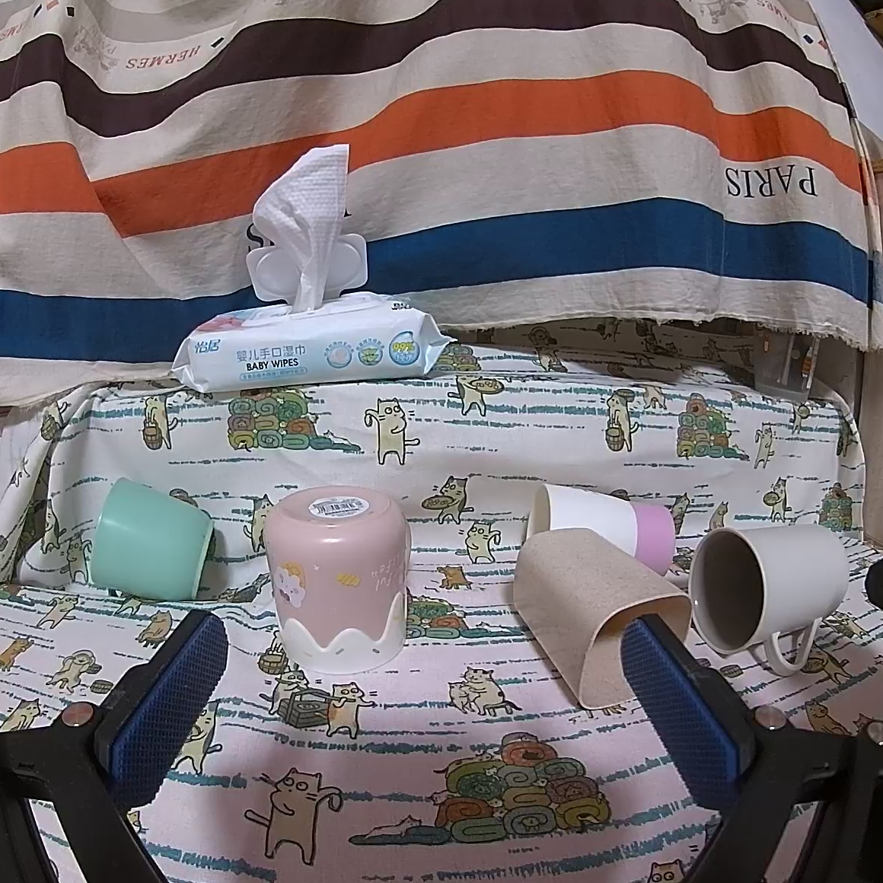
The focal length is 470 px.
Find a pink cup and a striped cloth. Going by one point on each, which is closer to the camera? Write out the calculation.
Pink cup: pixel (336, 542), depth: about 23.6 cm
Striped cloth: pixel (569, 143), depth: about 33.8 cm
Depths: 23.6 < 33.8
Closer to the camera: pink cup
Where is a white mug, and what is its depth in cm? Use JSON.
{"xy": [772, 594], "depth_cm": 21.3}
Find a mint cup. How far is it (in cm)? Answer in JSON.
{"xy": [150, 539], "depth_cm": 30.7}
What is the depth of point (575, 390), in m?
0.380
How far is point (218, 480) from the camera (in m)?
0.371
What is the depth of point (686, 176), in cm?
30.3
